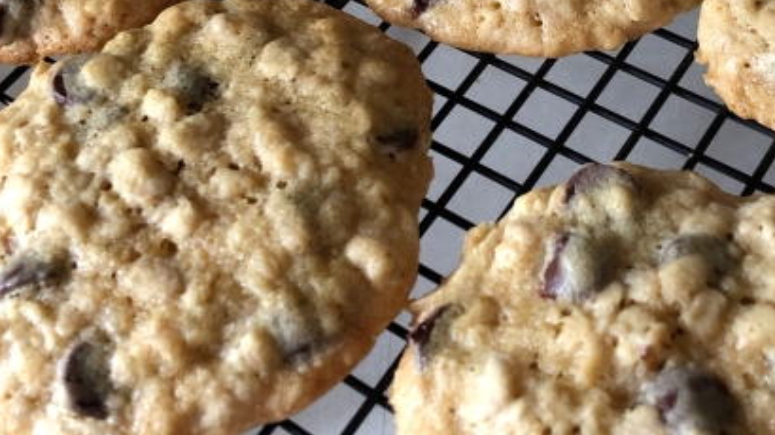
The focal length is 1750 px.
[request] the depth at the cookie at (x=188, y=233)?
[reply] 0.23 m
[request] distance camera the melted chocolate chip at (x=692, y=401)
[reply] 0.21 m
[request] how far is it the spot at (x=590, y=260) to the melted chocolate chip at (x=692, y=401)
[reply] 0.02 m
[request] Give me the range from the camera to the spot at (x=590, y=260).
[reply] 0.22 m
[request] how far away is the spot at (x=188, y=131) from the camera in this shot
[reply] 0.24 m
